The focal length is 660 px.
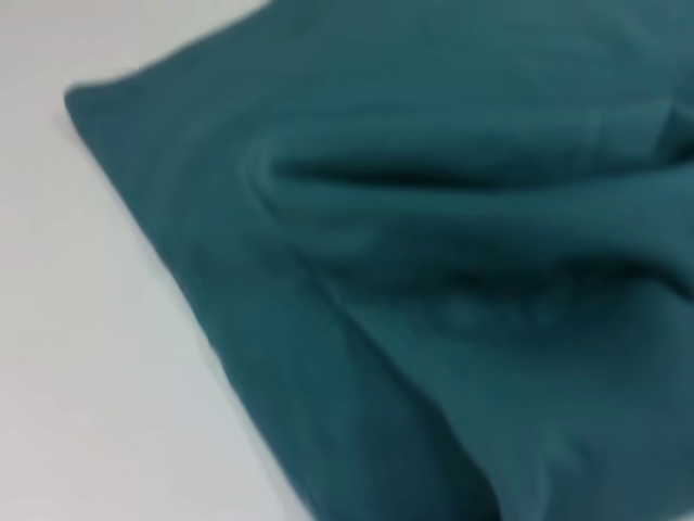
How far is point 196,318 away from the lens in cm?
31.7

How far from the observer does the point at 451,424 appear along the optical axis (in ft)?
0.835

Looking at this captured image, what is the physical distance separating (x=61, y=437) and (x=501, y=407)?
0.186 metres

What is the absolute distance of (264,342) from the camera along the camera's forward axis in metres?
0.298

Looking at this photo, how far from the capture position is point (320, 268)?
1.041 ft

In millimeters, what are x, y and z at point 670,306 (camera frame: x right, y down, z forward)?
(134, 17, 271)

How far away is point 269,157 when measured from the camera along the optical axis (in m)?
0.361

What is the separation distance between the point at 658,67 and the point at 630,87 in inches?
0.99

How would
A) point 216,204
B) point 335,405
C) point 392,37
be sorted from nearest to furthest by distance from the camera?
point 335,405
point 216,204
point 392,37

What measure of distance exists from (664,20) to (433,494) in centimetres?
32.4

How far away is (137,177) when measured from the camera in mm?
389

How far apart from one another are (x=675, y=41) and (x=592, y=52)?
0.152ft

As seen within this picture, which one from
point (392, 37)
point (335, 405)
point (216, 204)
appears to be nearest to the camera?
point (335, 405)

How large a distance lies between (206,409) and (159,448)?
0.024 metres

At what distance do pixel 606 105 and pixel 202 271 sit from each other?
0.229 metres

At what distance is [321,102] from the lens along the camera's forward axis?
40.4cm

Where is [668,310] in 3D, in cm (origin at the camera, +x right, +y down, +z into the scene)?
(13.3, 1.9, 27.0)

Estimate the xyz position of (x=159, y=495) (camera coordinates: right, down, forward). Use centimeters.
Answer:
(-7.1, 9.1, 26.3)

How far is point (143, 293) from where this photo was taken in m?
0.334

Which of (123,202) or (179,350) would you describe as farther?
(123,202)

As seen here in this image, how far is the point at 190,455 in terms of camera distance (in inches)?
10.69

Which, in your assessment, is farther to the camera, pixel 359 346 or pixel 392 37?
pixel 392 37

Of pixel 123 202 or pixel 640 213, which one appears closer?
pixel 640 213
